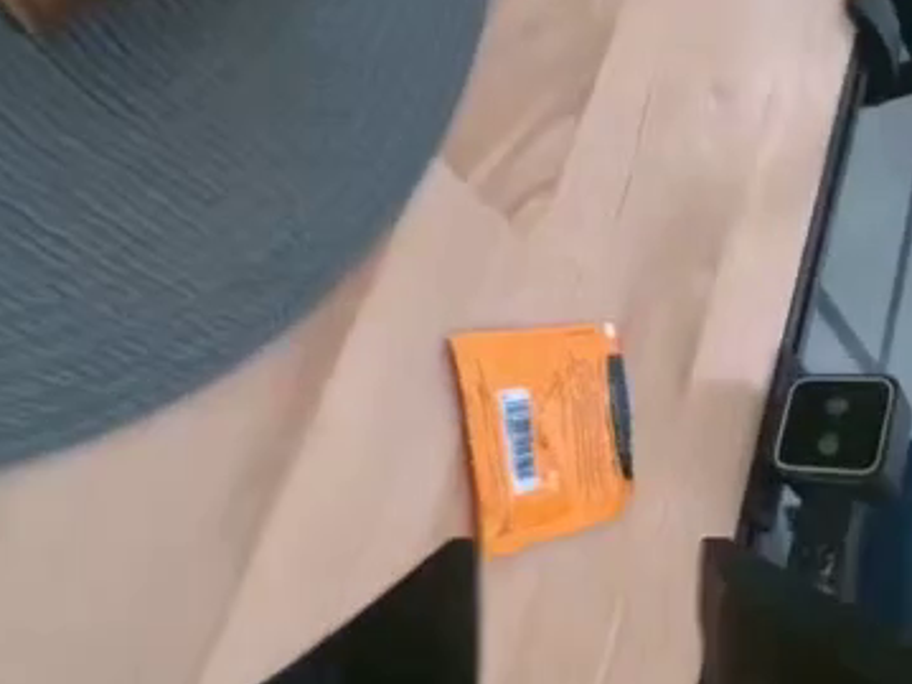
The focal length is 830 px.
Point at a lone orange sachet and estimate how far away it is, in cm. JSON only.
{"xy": [547, 441], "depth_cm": 25.7}
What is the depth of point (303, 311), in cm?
20.0
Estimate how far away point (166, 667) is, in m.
0.177
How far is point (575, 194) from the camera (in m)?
0.272
